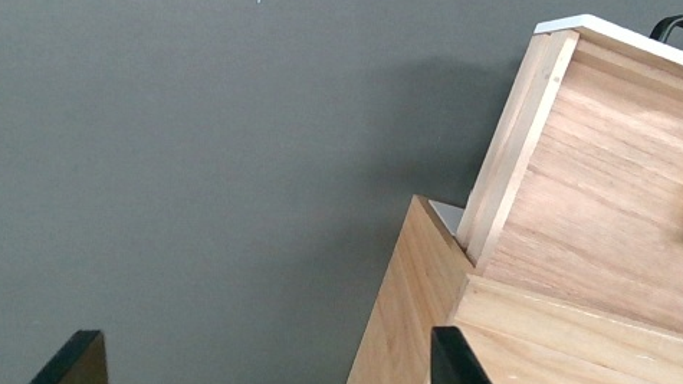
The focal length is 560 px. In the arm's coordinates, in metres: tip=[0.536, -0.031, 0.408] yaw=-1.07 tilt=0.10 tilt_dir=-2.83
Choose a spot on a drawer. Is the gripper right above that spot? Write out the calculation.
Drawer: at (620, 219)
Going straight down, the gripper lands at: (304, 137)
Gap right in the picture ≈ 0.266 m
Gap up in the picture ≈ -0.055 m
Picture right, in the arm's axes = (cos(yaw), sin(yaw)) = (cos(-1.07), sin(-1.07)) = (0.480, -0.877)
Picture up, in the arm's axes = (-sin(yaw), cos(yaw)) = (0.877, 0.480)
Move = gap right * picture right + gap up * picture up = 0.266 * (0.480, -0.877) + (-0.055) * (0.877, 0.480) = (0.079, -0.260) m
Goal = tip + move = (0.536, -0.031) + (0.079, -0.260) = (0.615, -0.291) m
Distance to move = sqrt(0.079^2 + (-0.260)^2) = 0.272 m
Lined up (within 0.02 m)? 0.272 >= 0.02, so no
